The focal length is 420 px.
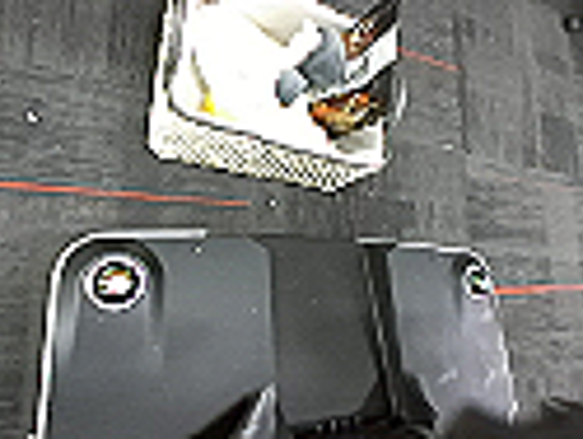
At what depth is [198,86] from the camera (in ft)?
2.508

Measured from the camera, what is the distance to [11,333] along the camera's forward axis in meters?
0.624

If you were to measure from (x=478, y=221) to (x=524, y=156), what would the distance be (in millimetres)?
329

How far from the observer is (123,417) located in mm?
414

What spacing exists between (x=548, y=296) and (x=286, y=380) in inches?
40.32

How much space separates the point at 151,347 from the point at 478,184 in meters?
0.987

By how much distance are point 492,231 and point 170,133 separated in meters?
0.895

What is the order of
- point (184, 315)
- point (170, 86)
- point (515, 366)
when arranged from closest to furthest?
point (184, 315) < point (170, 86) < point (515, 366)

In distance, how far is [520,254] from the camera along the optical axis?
3.817 feet

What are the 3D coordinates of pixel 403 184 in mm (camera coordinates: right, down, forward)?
(276, -86, 1010)

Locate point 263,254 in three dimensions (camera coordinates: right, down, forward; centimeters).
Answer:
(-3.4, 4.4, 52.1)

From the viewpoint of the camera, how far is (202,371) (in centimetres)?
45.8

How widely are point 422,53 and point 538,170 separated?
54.7cm

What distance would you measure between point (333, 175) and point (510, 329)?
0.711 m

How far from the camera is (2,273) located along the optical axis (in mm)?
632

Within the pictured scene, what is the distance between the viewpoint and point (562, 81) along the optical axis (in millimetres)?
1423

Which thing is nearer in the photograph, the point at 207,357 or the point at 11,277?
the point at 207,357

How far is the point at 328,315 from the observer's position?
0.581 meters

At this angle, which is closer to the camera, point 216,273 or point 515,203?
point 216,273

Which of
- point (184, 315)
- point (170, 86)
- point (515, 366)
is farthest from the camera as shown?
point (515, 366)

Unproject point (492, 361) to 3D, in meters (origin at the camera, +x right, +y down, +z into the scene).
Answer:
(0.329, 0.234, 0.654)

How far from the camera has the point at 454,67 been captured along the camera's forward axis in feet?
3.815

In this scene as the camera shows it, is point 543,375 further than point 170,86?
Yes
